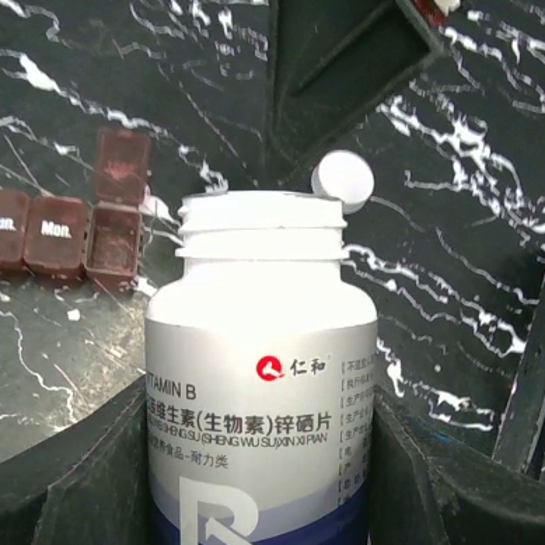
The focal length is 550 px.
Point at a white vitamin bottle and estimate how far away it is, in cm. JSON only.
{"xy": [264, 341], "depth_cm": 9.8}
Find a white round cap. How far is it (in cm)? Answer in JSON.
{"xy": [343, 178], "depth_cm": 35.3}
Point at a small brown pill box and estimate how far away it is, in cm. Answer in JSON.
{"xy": [63, 238], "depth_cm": 28.2}
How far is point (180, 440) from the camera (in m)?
0.105
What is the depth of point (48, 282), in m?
0.297
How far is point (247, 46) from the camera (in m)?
0.380
